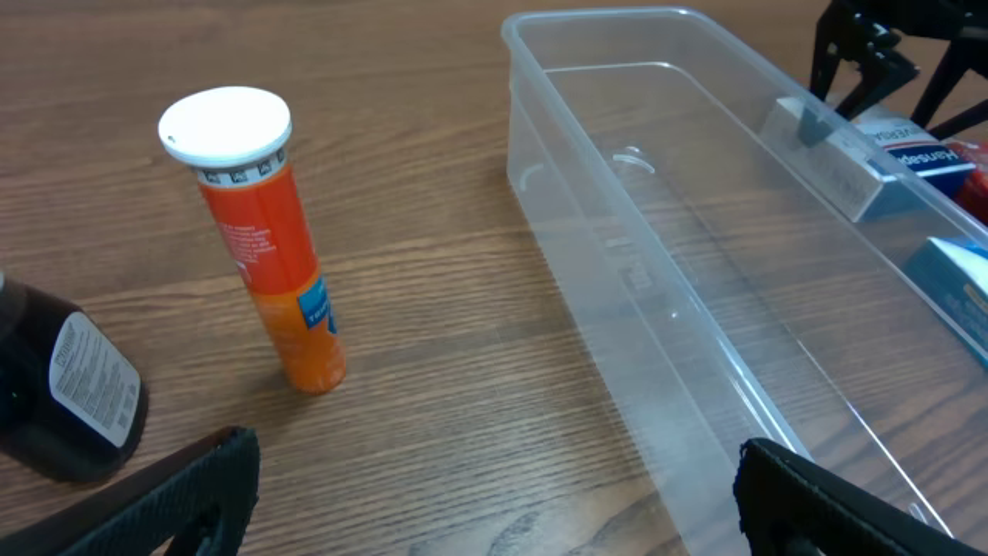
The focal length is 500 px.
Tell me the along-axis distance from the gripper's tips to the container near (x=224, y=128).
approximately 66 mm
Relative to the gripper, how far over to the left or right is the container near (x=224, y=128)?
left: 72 mm
